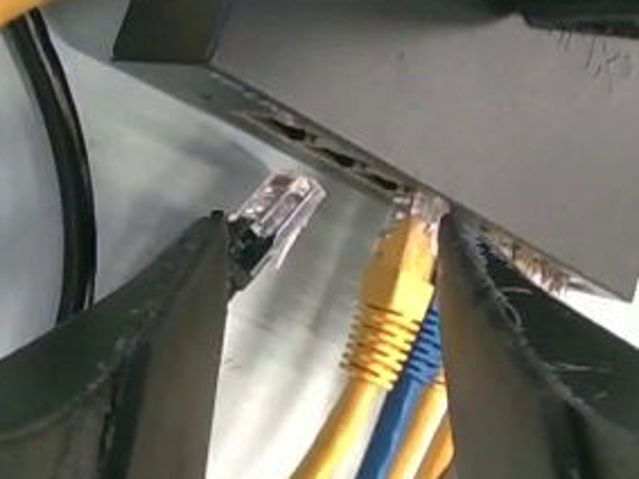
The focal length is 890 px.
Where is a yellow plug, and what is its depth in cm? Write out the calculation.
Position in the image: (394, 299)
Endpoints: (360, 378), (422, 222)
Apparent size = √((422 - 360)² + (378 - 222)²) = 168 px
Real size ≈ 3.1 cm
Distance = focal length × real size / apparent size = 890 × 3.1 / 168 = 16.4 cm
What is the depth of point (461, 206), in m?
0.168
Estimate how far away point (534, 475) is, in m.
0.076
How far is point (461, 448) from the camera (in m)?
0.121
